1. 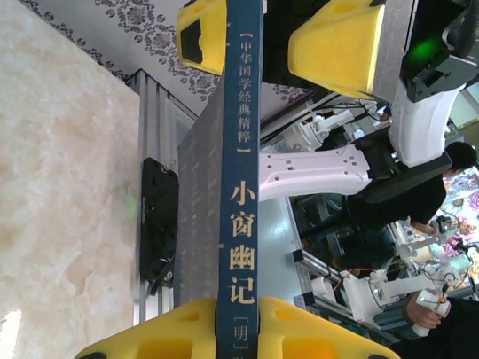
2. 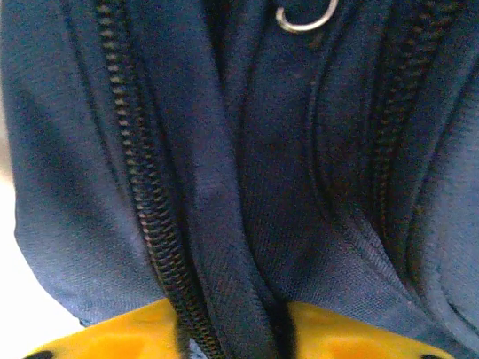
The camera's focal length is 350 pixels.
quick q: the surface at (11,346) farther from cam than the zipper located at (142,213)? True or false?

True.

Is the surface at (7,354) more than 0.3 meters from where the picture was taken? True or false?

False.

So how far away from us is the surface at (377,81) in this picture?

0.077 meters.

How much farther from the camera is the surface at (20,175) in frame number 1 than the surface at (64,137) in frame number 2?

0.274 meters.

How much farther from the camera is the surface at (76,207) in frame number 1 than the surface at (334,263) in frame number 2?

0.298 meters.

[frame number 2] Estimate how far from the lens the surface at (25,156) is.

0.080 meters.

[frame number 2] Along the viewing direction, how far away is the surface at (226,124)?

0.076 meters.

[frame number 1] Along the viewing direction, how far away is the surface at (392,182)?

0.505 meters.

